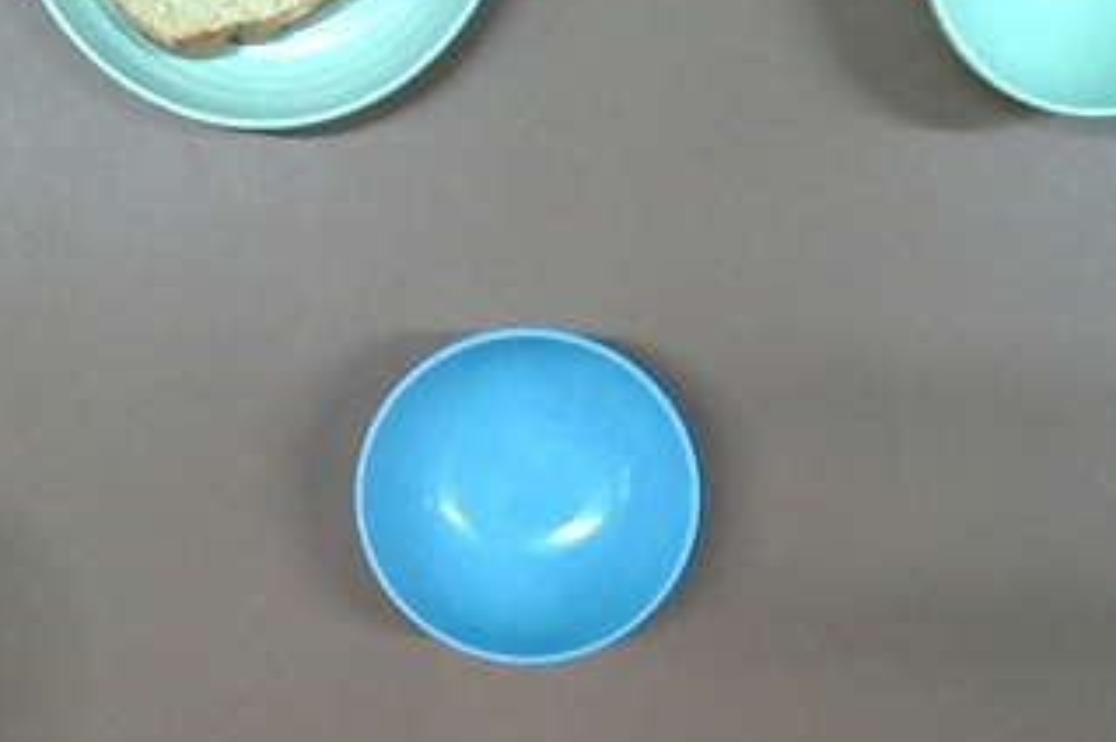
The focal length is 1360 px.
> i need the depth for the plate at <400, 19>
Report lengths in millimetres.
542 mm.
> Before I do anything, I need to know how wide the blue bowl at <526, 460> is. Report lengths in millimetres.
138 mm.
